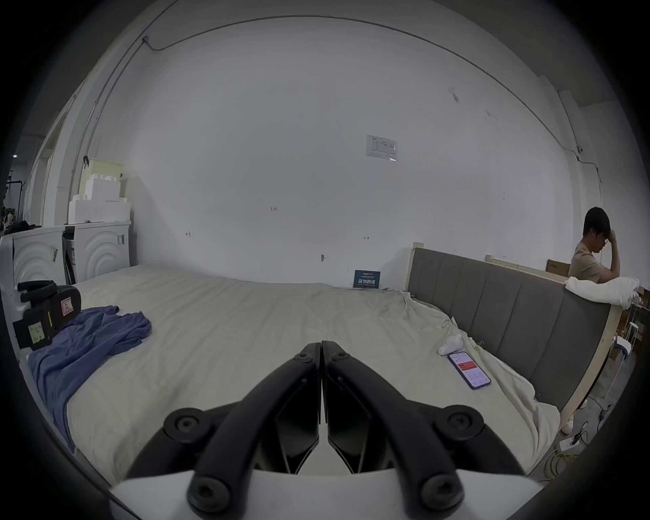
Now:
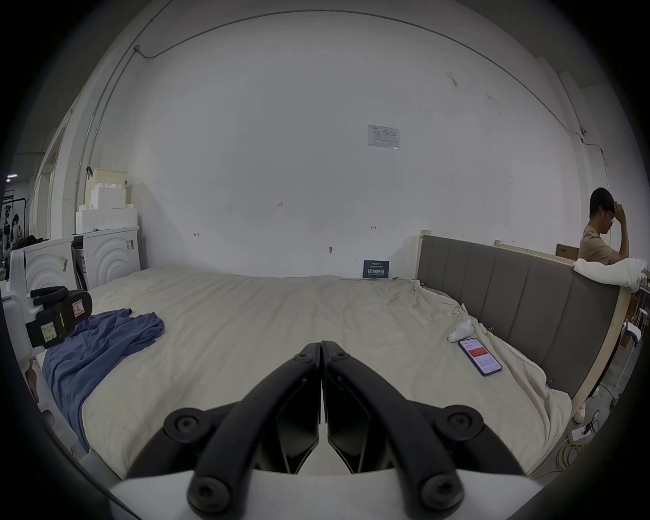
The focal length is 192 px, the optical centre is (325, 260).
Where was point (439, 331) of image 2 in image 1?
[429, 344]
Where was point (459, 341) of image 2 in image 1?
[449, 355]
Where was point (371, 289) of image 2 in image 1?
[362, 300]
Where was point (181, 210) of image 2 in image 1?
[174, 208]
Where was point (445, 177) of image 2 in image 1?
[439, 191]
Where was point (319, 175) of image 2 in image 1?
[315, 183]
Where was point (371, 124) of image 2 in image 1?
[370, 134]
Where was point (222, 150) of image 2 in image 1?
[220, 150]
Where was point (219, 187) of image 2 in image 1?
[214, 188]
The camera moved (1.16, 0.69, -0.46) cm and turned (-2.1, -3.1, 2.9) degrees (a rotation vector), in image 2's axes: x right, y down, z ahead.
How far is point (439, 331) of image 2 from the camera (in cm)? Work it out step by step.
Match in image 1: (429, 344)
Lens distortion: too large to triangulate
Estimated depth ≈ 54.9 cm
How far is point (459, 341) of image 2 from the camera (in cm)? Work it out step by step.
Match in image 1: (449, 355)
Lens distortion: too large to triangulate
Estimated depth ≈ 47.6 cm
